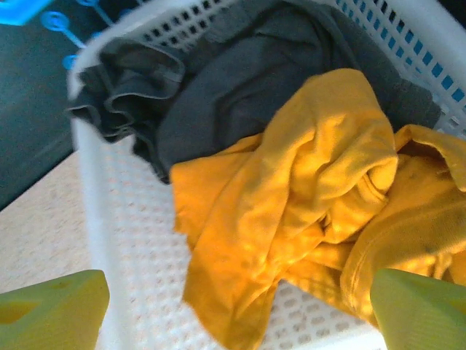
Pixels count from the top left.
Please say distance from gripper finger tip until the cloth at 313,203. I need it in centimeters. 9.5
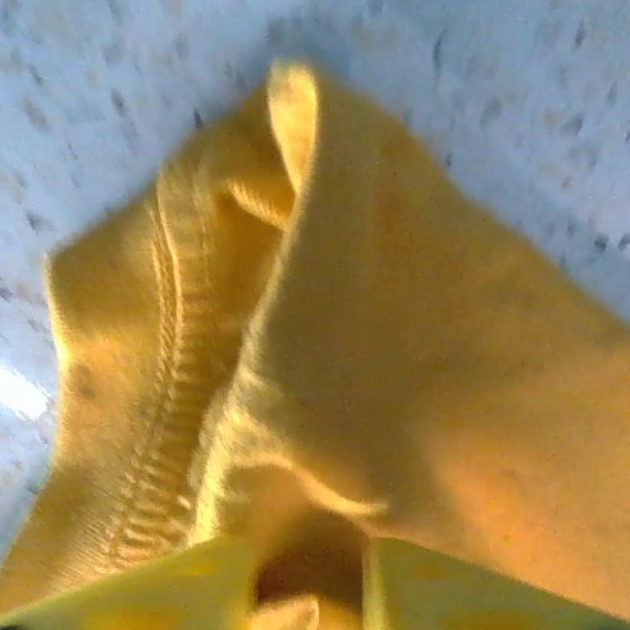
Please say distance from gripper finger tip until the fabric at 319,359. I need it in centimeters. 3.4
